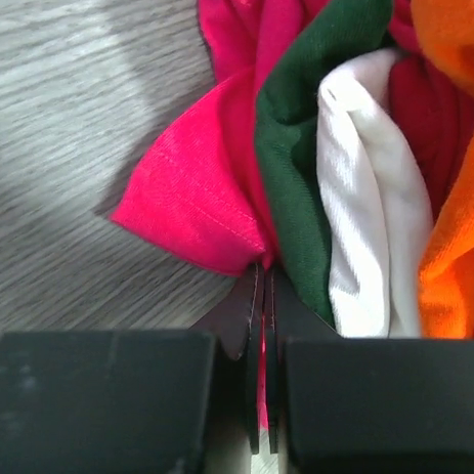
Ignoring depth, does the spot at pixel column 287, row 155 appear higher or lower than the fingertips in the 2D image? The spot at pixel column 287, row 155 is higher in the 2D image.
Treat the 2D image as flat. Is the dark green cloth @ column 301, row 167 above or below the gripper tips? In the 2D image, the dark green cloth @ column 301, row 167 is above the gripper tips.
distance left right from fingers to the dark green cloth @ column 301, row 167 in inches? It comes to 0.4 inches to the right.
